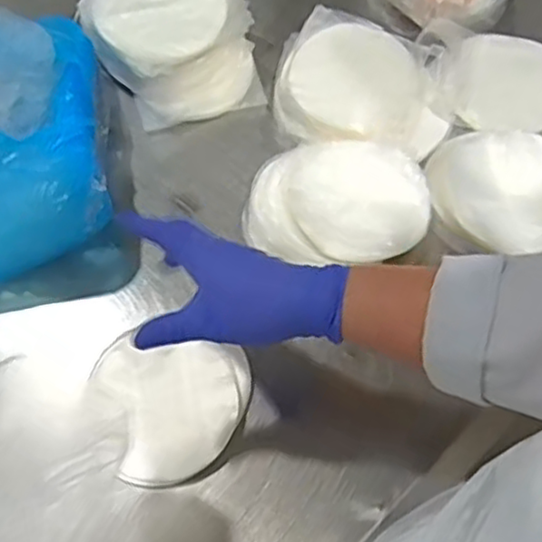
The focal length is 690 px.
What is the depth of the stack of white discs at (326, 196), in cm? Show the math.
Endpoints: (244, 205), (431, 205)
True size ≈ 17.1 cm
Size in the image = 431 - 244 = 187 px
Distance = focal length × true size / size in the image = 690 × 17.1 / 187 = 63.1 cm
